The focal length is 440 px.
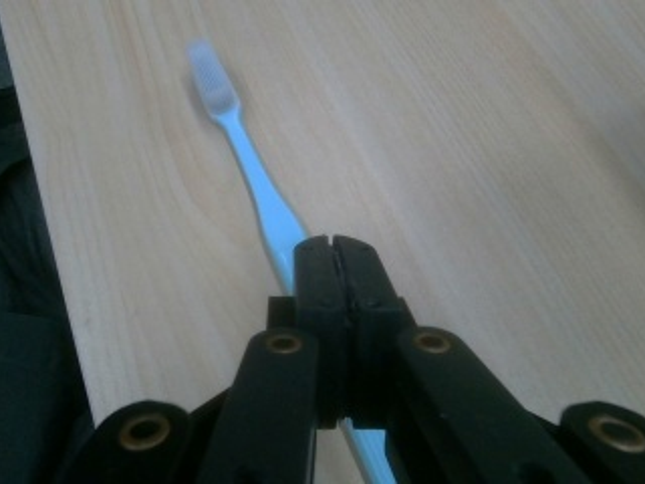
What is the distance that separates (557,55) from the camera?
172 mm

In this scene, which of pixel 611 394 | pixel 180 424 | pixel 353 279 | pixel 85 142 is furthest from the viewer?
pixel 85 142

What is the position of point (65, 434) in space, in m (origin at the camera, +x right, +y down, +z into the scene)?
(-0.129, 0.097, 0.209)

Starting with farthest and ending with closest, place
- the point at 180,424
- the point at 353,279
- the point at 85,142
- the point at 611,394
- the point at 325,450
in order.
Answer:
1. the point at 85,142
2. the point at 611,394
3. the point at 325,450
4. the point at 353,279
5. the point at 180,424

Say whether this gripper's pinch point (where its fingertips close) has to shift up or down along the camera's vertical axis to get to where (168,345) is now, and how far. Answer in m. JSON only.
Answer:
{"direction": "down", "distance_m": 0.026}

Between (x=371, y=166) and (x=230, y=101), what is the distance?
0.06 m

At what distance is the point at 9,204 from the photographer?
247mm

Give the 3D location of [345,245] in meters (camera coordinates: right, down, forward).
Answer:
(0.005, 0.001, 0.098)

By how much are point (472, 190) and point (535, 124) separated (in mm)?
36

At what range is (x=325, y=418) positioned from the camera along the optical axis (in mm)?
77

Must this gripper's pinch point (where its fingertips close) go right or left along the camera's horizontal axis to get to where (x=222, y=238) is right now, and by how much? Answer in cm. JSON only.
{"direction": "left", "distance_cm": 3.4}

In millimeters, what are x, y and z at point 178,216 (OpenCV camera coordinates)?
(-50, -9, 149)

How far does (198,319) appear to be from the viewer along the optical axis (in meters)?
0.14

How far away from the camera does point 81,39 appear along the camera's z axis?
17.4 cm

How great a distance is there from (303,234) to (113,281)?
0.07m

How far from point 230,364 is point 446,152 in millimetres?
103

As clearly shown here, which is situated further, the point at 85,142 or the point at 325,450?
the point at 85,142

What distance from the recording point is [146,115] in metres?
0.16

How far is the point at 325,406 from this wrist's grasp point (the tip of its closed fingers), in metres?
0.04

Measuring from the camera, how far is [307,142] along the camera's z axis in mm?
158

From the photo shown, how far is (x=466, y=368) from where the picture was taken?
66 millimetres

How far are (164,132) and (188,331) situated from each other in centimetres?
7.5

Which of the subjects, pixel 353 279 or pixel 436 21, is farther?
pixel 436 21

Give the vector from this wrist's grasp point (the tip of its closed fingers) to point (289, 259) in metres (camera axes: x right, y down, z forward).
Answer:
(-0.011, -0.001, 0.031)

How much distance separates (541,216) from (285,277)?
0.286 feet

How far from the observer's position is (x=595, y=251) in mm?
147

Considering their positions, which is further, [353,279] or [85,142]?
[85,142]
